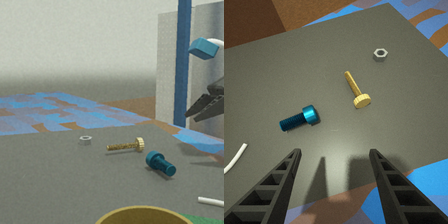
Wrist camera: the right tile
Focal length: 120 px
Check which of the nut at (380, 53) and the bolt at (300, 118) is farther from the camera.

The nut

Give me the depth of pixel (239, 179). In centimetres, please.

18.7 centimetres

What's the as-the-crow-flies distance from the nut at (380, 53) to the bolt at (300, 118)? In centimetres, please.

22.3 centimetres

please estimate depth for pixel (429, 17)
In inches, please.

12.2 inches

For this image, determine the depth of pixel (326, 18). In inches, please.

14.4 inches

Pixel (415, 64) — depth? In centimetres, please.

24.8 centimetres

